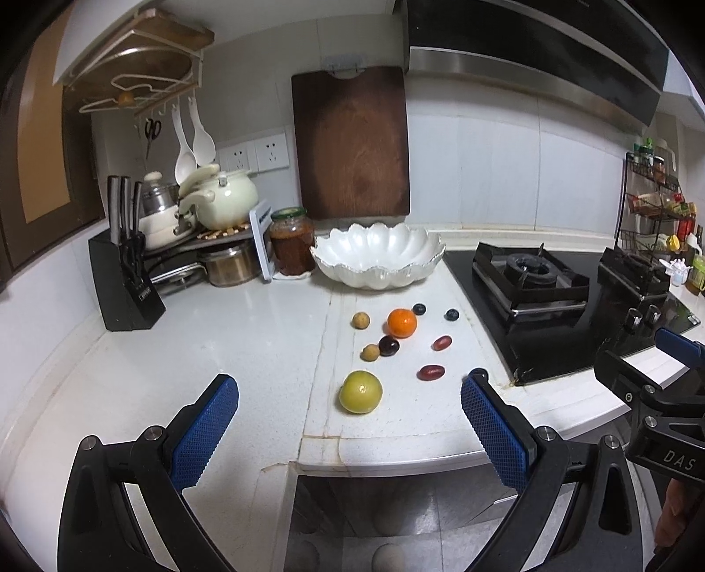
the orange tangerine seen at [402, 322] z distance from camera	39 cm
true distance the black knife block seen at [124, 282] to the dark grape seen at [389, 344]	52 cm
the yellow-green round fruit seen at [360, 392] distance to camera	27 cm
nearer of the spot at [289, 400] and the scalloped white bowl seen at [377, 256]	The spot at [289, 400]
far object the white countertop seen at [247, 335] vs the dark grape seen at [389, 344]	The white countertop
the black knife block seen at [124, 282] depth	41 cm
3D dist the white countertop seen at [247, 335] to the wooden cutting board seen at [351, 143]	48 cm
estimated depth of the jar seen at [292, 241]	57 cm
